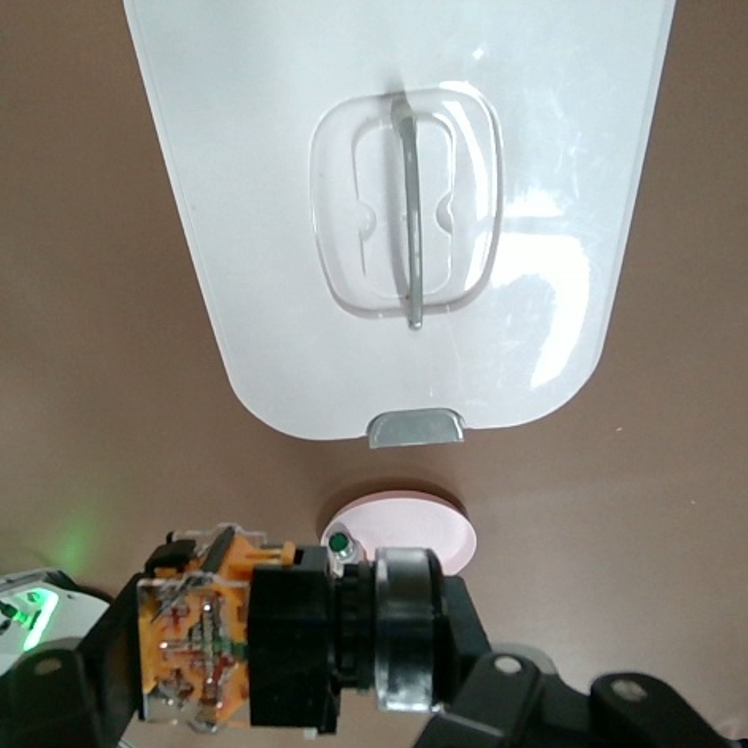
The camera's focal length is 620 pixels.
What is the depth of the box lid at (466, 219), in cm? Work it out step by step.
Real size ≈ 23.8 cm
Endpoints: (181, 219), (631, 219)
Size in pixels = 631 - 181 = 450 px
Depth = focal length · real size / size in pixels = 620 · 23.8 / 450 = 32.8 cm
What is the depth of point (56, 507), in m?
0.724
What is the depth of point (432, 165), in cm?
30.6
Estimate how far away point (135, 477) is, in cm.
68.6
